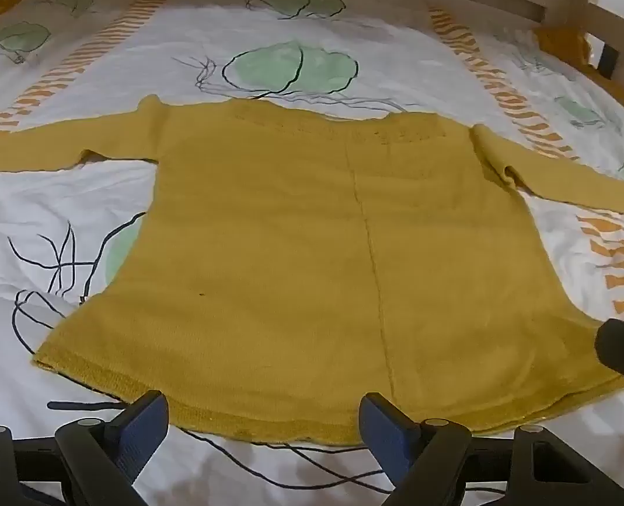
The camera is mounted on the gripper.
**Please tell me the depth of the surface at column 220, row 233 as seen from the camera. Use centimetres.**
I'd say 35.7 cm.

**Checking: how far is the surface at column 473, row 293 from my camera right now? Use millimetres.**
It's 337 mm away.

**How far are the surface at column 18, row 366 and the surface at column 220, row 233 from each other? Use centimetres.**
The distance is about 20.4 cm.

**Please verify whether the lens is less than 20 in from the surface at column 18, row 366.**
yep

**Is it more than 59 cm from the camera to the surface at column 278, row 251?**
nope

